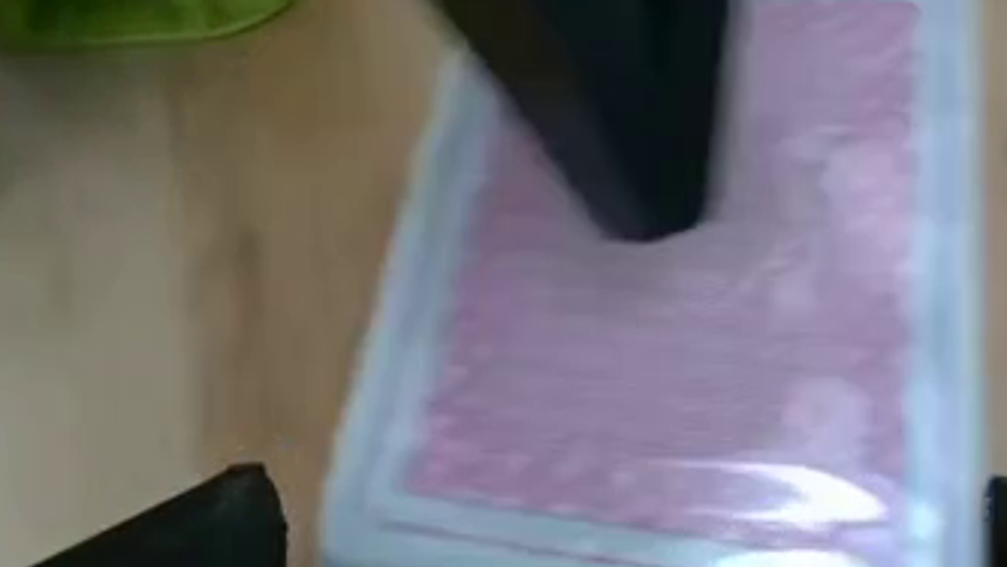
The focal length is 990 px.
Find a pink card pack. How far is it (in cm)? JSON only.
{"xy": [655, 462], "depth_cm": 10.2}
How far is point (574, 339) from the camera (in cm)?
10.9
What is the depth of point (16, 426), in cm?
13.0
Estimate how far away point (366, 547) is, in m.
0.10
